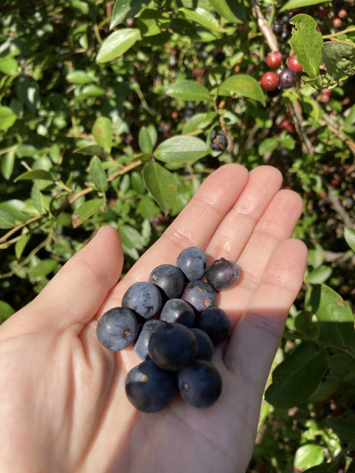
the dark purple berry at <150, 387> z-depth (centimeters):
15
